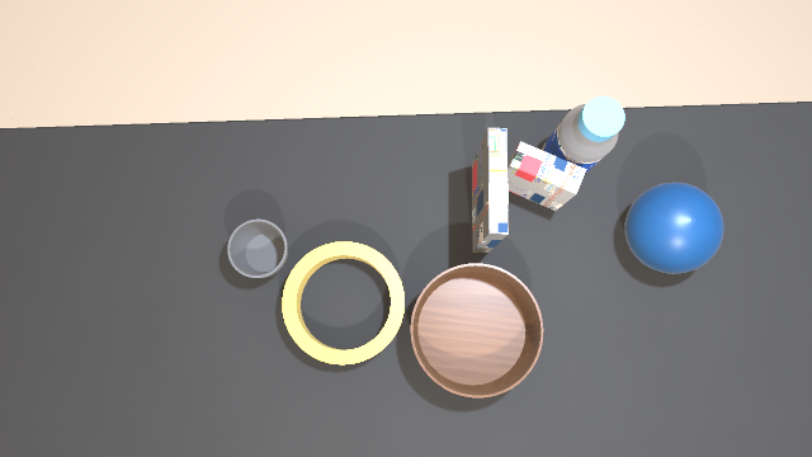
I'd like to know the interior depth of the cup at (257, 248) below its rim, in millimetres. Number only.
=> 28
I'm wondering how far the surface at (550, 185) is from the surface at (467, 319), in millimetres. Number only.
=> 128
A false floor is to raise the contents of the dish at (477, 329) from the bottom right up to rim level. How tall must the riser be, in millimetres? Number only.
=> 37
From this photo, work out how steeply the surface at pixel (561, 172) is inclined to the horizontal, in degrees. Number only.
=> 0
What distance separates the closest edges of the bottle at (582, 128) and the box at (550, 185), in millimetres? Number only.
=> 5
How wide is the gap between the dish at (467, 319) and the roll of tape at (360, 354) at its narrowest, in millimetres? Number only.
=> 7
